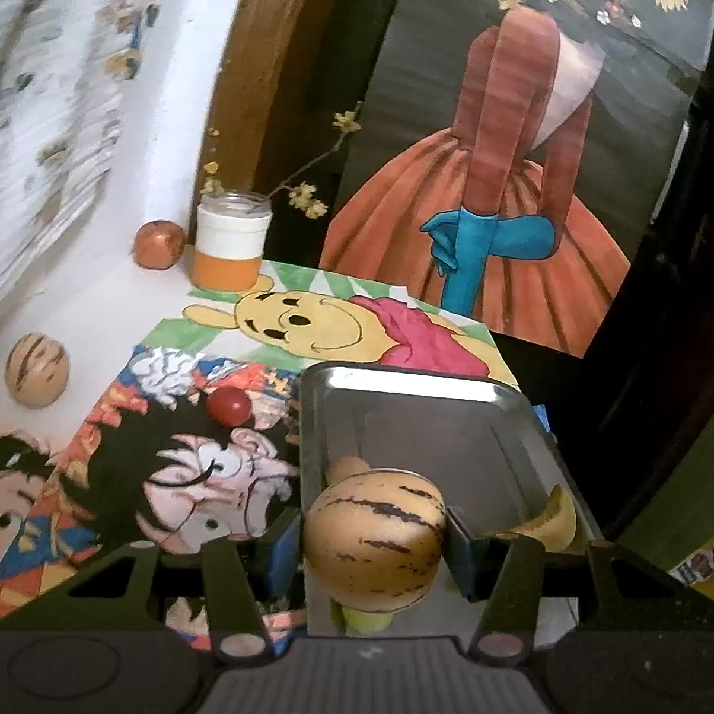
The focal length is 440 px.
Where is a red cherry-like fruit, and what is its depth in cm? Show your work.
Pixel: (229, 407)
Endpoints: (214, 390), (246, 422)
Span in the image = sqrt((246 - 214)^2 + (422 - 390)^2) = 45 px
Physical span: about 3.2 cm
Depth = focal length * physical span / span in the image = 440 * 3.2 / 45 = 31.3 cm
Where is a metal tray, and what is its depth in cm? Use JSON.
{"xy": [427, 410], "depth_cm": 37.1}
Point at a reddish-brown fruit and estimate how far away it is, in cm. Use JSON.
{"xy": [159, 245], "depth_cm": 44.9}
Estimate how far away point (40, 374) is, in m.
0.229
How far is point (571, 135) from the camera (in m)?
0.620
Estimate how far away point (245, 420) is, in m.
0.298
